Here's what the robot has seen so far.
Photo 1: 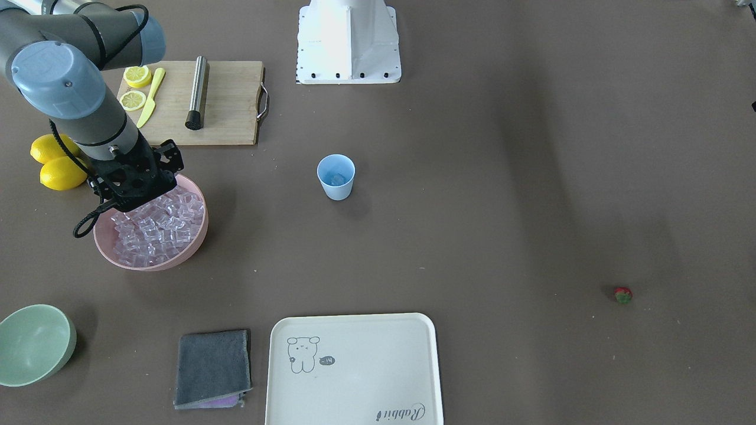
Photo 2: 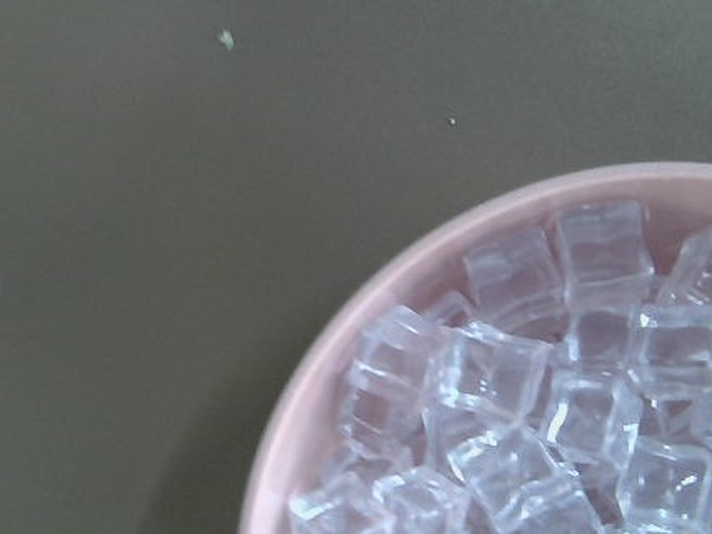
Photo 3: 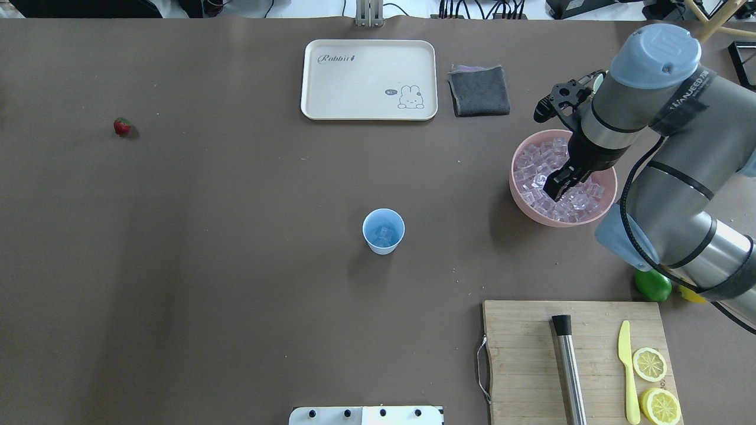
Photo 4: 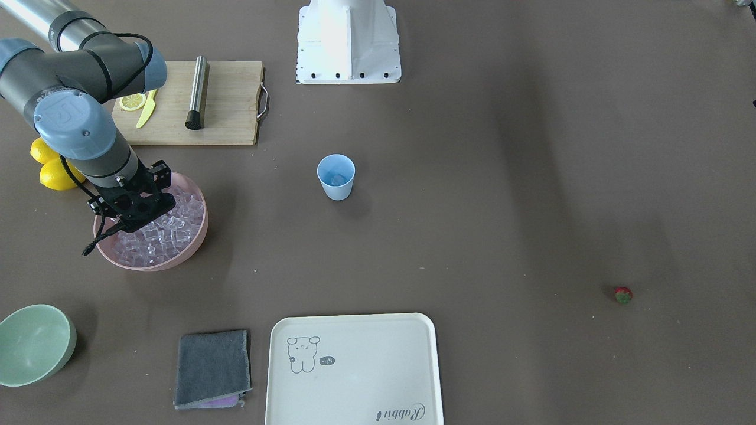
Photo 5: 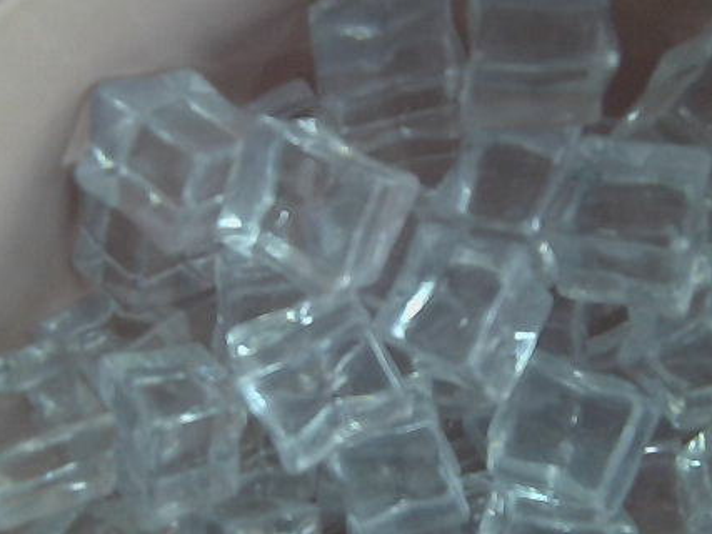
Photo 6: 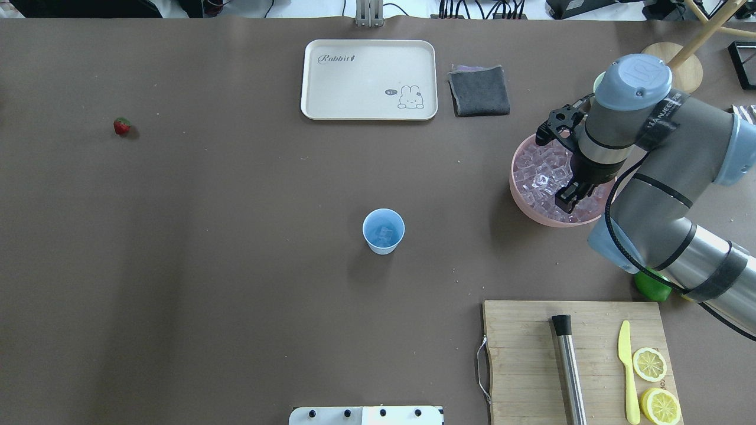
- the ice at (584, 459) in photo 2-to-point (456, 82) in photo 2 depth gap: 5.4 centimeters
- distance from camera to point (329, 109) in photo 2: 25.9 centimeters
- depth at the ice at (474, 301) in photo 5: 12.6 centimeters
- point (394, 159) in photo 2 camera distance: 26.0 centimeters
